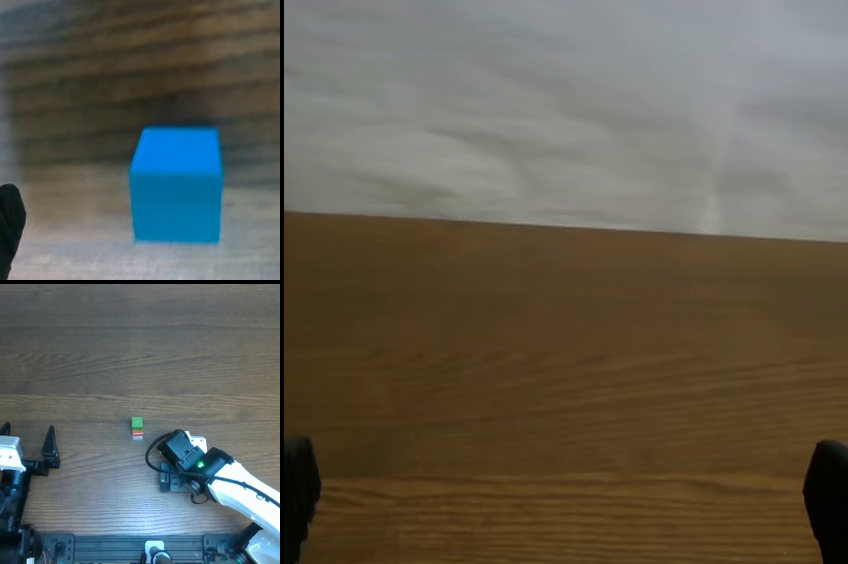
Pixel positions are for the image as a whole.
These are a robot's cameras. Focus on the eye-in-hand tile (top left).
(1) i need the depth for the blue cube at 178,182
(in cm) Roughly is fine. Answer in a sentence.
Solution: From where the picture was taken, the blue cube at 178,182 is about 9 centimetres away.
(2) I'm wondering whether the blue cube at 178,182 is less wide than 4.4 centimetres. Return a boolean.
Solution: True
